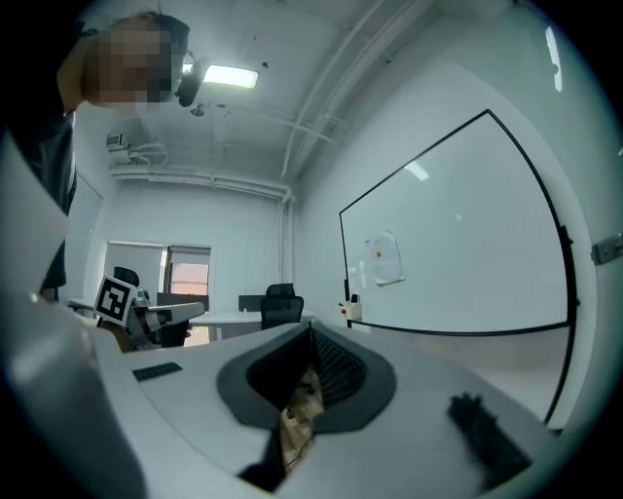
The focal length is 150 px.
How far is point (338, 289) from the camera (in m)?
1.657
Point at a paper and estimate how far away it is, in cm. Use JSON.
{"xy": [386, 258], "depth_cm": 80.1}
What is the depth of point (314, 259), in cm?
222.6
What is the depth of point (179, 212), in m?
1.966
